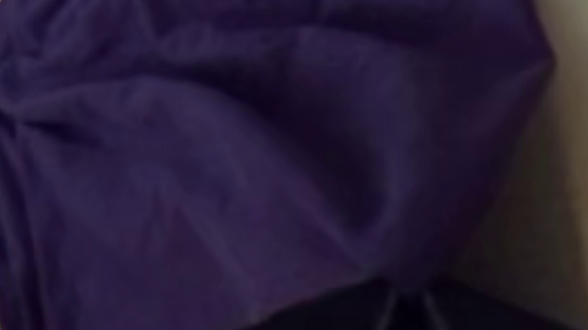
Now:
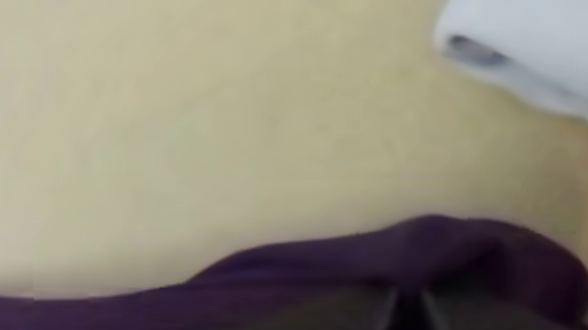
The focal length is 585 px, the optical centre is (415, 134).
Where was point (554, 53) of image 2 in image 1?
out of view
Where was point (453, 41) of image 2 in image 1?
out of view
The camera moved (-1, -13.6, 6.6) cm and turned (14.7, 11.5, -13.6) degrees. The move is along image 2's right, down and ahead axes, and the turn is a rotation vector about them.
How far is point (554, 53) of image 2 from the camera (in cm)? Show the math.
In image 1: out of view, so can't triangulate
Depth by eye ≈ 14.9 cm
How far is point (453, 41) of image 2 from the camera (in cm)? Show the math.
In image 1: out of view, so can't triangulate
Depth by eye ≈ 16.8 cm
